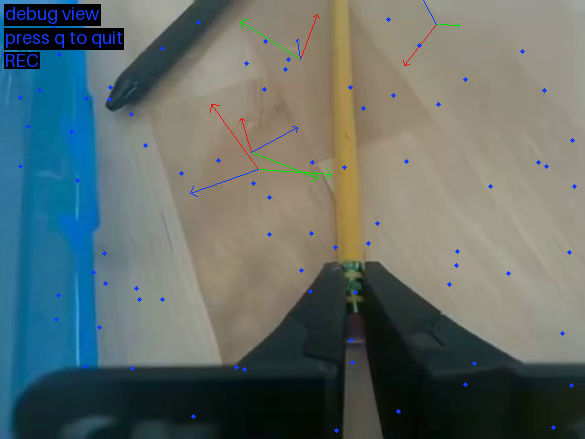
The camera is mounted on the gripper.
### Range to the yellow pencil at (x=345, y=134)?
In camera coordinates, the yellow pencil at (x=345, y=134) has a depth of 5.0 inches.

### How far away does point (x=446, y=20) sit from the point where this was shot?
In this image, the depth of point (x=446, y=20) is roughly 6.4 inches.

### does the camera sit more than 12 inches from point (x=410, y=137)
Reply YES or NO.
NO.

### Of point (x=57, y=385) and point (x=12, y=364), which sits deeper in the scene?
Between point (x=57, y=385) and point (x=12, y=364), the more distant from the lens is point (x=12, y=364).

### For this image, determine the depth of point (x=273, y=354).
The distance between the lens and point (x=273, y=354) is 2.4 inches.

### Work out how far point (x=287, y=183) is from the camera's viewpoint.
Looking through the camera, point (x=287, y=183) is about 4.8 inches away.

